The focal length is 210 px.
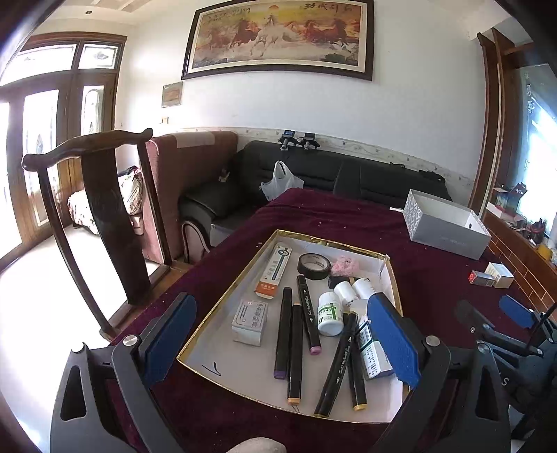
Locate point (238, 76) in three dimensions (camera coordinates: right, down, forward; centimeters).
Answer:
(-37.8, -148.3, 155.0)

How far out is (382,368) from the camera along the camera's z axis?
176 mm

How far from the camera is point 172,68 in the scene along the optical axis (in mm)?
1606

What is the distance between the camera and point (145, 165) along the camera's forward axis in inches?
21.93

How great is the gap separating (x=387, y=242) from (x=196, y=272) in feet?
1.52

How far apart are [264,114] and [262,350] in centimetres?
189.0

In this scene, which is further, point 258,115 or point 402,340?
point 258,115

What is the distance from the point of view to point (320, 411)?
0.15m

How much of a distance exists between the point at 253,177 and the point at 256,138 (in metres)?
0.46

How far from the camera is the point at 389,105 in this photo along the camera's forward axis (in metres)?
1.35

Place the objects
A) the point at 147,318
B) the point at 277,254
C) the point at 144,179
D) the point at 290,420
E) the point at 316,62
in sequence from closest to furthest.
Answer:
the point at 290,420, the point at 147,318, the point at 277,254, the point at 144,179, the point at 316,62

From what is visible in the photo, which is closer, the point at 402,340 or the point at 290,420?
the point at 402,340

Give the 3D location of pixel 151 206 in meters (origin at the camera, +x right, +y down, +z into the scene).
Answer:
(-0.423, -0.099, 0.614)

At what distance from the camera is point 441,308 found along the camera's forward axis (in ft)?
0.98

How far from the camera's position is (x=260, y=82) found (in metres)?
1.54

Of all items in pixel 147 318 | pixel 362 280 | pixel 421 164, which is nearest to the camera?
pixel 147 318

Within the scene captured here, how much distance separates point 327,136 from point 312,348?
1.74 metres

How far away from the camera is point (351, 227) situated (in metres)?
0.56

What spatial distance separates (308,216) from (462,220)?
1.954ft

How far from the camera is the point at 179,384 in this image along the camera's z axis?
16.5cm

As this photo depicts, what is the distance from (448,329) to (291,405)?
29.0cm

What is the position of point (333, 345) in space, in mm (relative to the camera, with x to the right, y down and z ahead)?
(68, 136, 238)

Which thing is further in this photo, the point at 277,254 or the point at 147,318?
the point at 277,254
